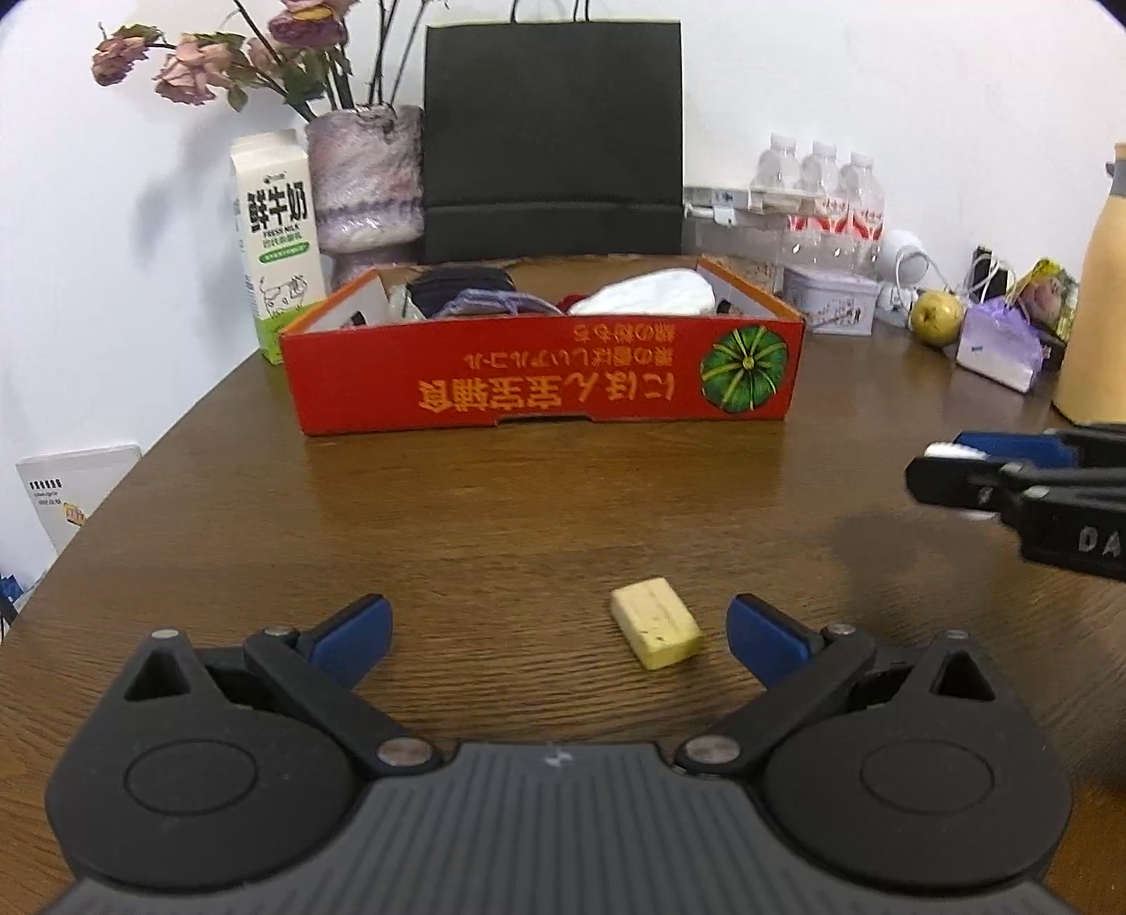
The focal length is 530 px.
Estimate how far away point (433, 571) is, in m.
0.216
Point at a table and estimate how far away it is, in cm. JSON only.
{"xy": [492, 507], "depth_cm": 25.4}
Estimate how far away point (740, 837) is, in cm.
4.3
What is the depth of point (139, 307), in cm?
55.6
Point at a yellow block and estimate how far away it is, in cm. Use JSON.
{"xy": [656, 631], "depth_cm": 16.9}
